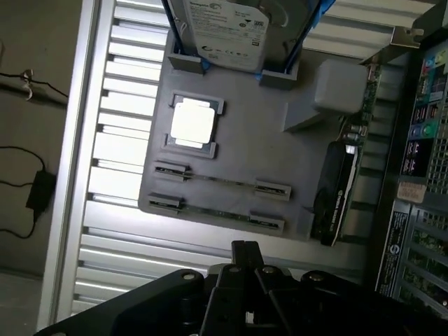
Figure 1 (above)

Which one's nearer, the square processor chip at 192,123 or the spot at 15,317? The square processor chip at 192,123 is nearer the lens.
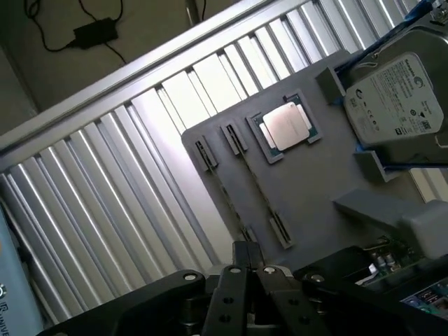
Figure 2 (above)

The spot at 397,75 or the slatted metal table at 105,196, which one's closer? The spot at 397,75 is in front.
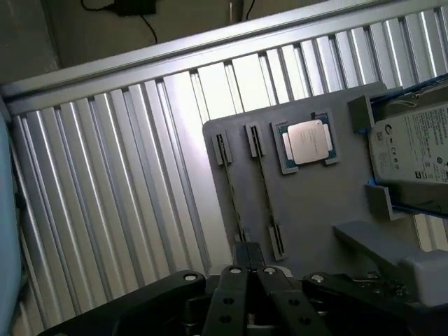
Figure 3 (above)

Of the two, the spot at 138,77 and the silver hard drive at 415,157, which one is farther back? That's the spot at 138,77.
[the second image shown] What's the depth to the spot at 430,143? Around 203 millimeters.
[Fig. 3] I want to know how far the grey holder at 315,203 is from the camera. Close to 304 millimeters.
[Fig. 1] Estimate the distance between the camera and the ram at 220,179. 302 millimeters.
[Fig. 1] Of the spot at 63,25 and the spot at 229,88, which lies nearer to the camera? Should be the spot at 229,88.
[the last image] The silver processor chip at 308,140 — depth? Roughly 289 millimeters from the viewpoint.
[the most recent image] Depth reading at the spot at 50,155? About 313 millimeters from the camera.
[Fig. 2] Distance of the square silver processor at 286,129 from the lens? Depth: 288 millimeters.
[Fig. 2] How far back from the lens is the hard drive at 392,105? It's 221 millimeters away.
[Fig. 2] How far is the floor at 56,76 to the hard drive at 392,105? Somewhere around 1300 millimeters.
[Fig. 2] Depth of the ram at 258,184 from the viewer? 302 millimeters or so.
